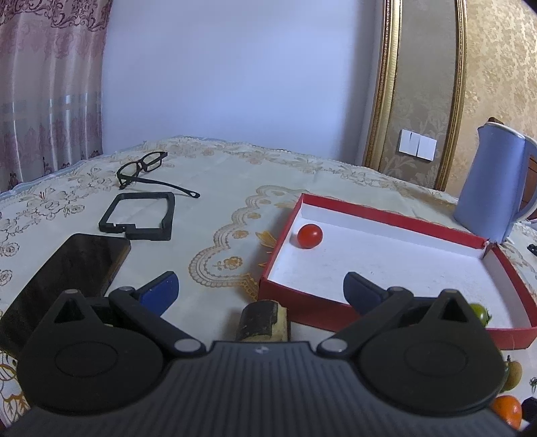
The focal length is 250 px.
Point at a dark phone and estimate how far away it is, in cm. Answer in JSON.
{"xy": [86, 263], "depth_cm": 18.6}
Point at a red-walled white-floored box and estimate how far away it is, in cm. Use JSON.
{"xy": [422, 257], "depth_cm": 27.1}
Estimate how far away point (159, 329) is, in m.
0.068
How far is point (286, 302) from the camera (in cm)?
16.8
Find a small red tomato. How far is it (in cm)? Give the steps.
Location: (310, 234)
Edge pixels: (297, 240), (322, 231)
Size in the image = √((322 − 297)² + (240 − 231)²) = 27 px
Physical size ≈ 2.8 cm
Distance = focal length × physical size / size in the image = 250 × 2.8 / 27 = 25.9 cm
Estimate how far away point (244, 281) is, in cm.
21.0
